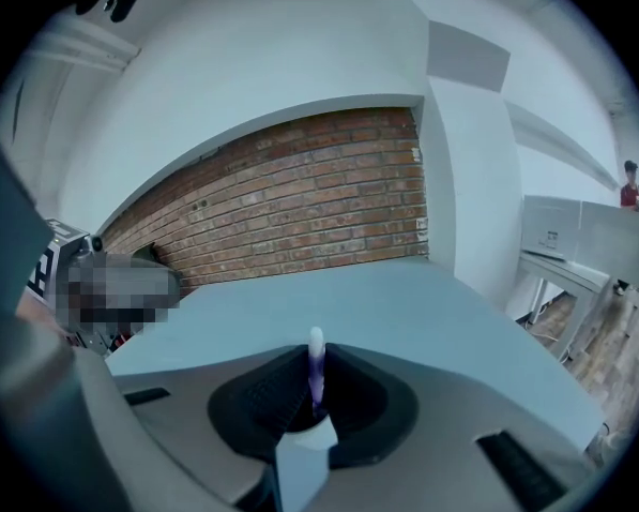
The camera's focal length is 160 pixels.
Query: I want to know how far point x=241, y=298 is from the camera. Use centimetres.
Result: Roughly 59.3cm
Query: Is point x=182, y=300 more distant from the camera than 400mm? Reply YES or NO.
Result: YES
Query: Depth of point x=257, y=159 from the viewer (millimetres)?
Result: Roughly 629mm
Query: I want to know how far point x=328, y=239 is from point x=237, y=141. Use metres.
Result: Roughly 0.619m
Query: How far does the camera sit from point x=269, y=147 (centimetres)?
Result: Roughly 61.2cm
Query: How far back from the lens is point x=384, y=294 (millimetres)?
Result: Roughly 451mm
